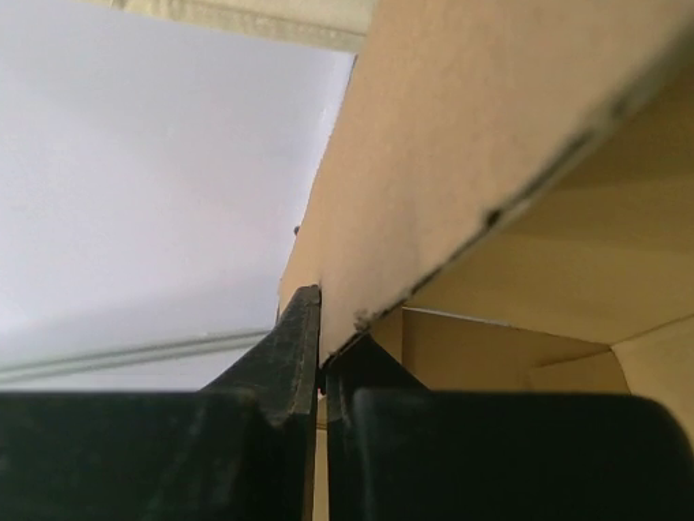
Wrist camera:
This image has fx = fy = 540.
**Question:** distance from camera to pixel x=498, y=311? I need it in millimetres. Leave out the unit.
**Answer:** 259

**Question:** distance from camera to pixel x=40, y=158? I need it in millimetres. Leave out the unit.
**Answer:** 602

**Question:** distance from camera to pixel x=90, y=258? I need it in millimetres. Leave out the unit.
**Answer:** 765

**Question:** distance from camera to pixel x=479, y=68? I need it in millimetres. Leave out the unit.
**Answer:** 74

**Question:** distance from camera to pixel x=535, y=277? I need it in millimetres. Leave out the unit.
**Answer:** 230

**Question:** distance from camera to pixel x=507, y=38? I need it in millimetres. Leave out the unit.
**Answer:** 67

